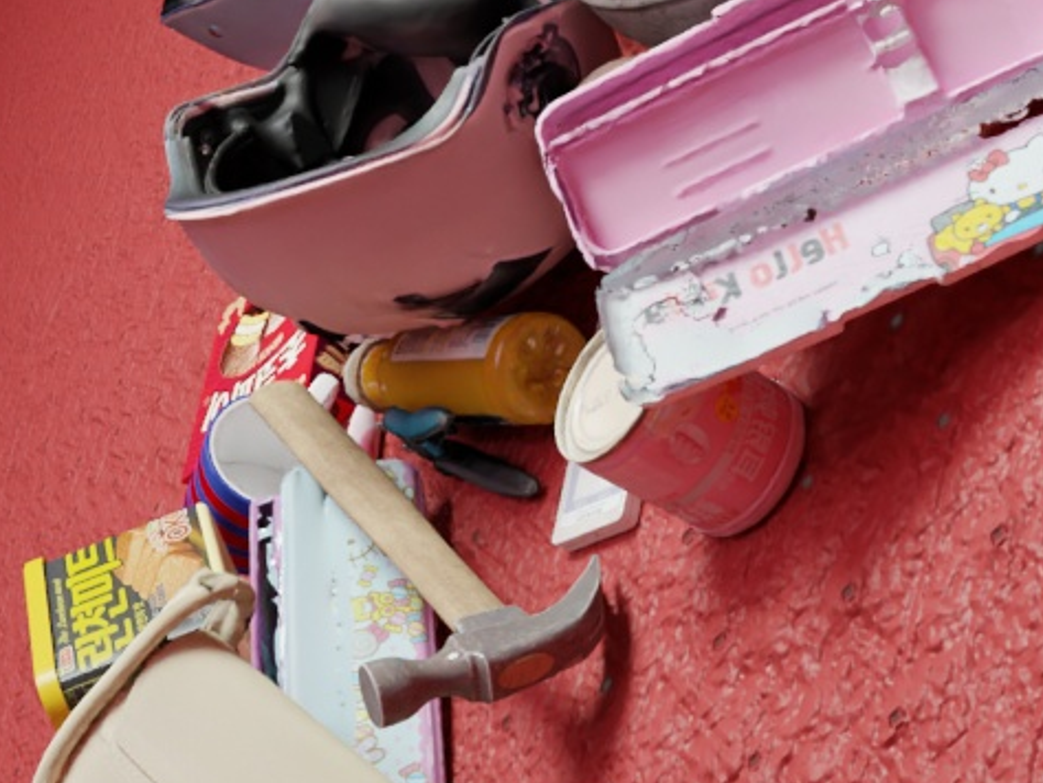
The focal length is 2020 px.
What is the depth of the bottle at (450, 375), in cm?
101.1
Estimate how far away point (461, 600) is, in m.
0.918
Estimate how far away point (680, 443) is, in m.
0.756
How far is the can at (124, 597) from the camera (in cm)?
103.7
